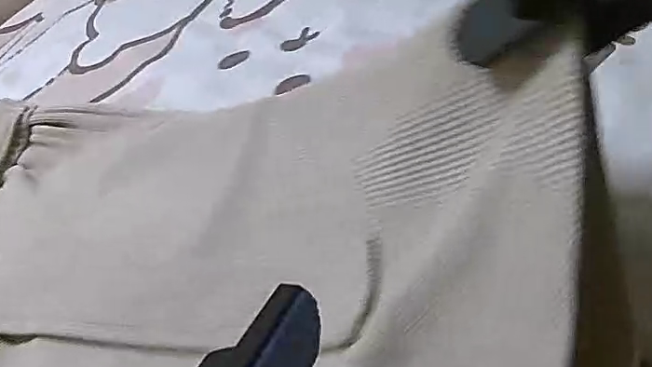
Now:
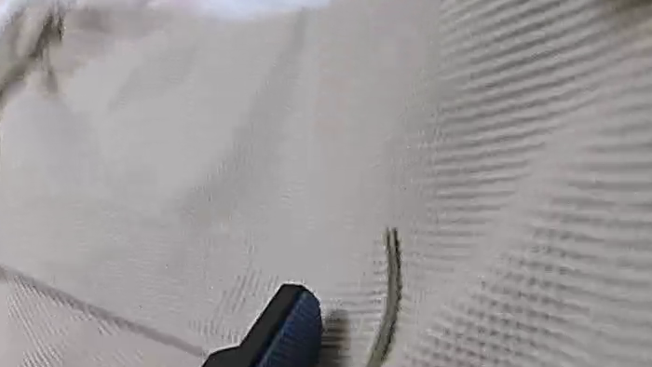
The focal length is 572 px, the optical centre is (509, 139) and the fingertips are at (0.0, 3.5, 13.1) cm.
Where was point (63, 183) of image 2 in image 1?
[63, 258]
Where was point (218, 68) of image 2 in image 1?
[190, 152]
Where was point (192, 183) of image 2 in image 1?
[184, 240]
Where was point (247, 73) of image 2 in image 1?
[218, 153]
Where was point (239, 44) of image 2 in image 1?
[207, 131]
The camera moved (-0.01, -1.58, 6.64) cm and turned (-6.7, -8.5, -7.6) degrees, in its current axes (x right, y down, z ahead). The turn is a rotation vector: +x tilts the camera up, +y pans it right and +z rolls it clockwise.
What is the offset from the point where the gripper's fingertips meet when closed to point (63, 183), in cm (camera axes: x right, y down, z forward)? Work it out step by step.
Match in image 1: (63, 258)
Lens distortion: too large to triangulate
Estimated depth ~ 18.6 cm
Right of the camera ~ -18.7 cm
Down from the camera ~ 1.9 cm
From the fingertips = (right, down, depth) - fingertips = (-18.7, 1.9, 18.6) - (0.0, 3.5, 13.1) = (-18.7, -1.6, 5.5) cm
Between the fingers? no
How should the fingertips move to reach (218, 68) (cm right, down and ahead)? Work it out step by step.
Match in image 1: (190, 152)
Lens distortion: too large to triangulate
Estimated depth ~ 21.8 cm
Right of the camera ~ -12.3 cm
Down from the camera ~ -3.0 cm
From the fingertips = (right, down, depth) - fingertips = (-12.3, -3.0, 21.8) - (0.0, 3.5, 13.1) = (-12.3, -6.5, 8.7) cm
Between the fingers? no
